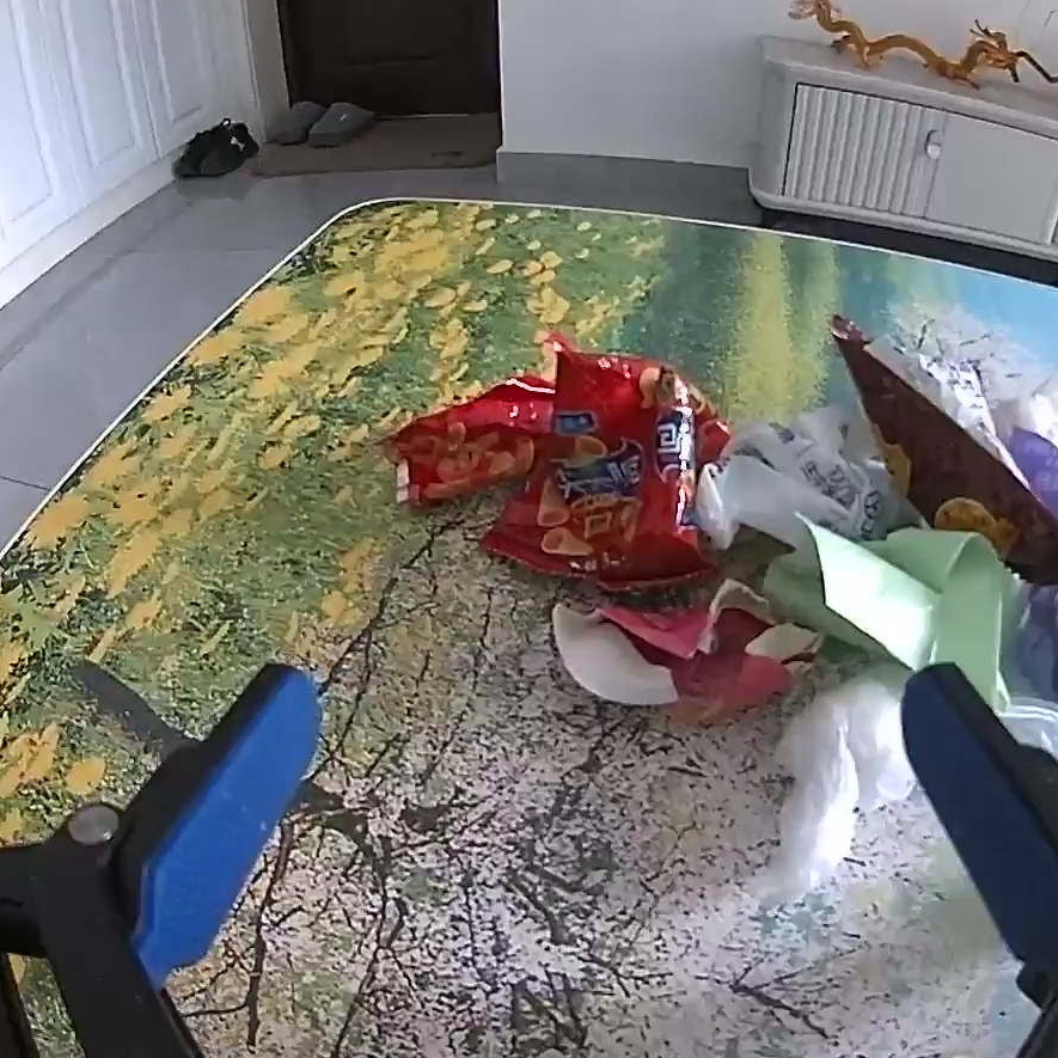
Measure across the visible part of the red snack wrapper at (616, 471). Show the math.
Real size ≈ 7.1 cm
Edge pixels: (590, 579), (644, 358)
Size in pixels = √((644 - 590)² + (579 - 358)²) = 228 px
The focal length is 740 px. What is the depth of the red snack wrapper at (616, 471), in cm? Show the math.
Depth = focal length · real size / size in pixels = 740 · 7.1 / 228 = 23.0 cm
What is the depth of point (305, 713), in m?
0.097
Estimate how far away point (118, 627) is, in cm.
21.6
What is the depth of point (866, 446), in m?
0.228
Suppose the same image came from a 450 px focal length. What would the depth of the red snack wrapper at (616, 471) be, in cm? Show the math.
Depth = focal length · real size / size in pixels = 450 · 7.1 / 228 = 14.0 cm
